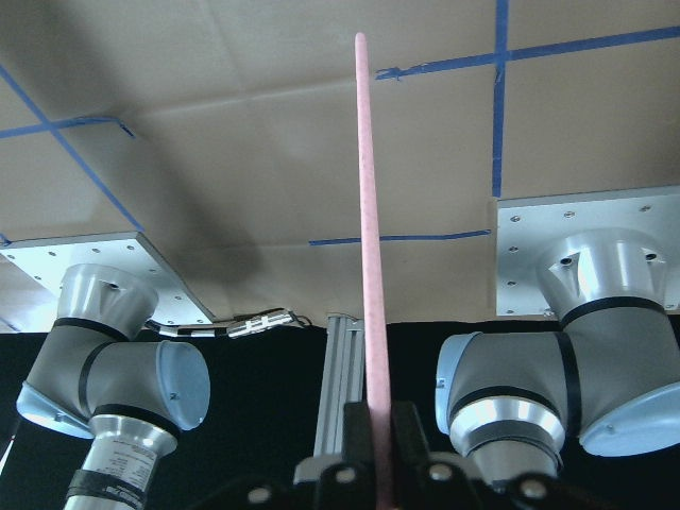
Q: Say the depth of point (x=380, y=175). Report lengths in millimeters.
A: 565 millimeters.
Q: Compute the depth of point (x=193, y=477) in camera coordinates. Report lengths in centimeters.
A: 82.5 centimeters.
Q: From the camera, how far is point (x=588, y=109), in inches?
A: 18.5 inches.
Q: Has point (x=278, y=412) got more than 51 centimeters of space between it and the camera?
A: Yes.
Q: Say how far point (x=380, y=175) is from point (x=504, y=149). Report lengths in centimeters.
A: 13.7 centimeters.
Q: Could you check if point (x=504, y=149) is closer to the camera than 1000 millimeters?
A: Yes.
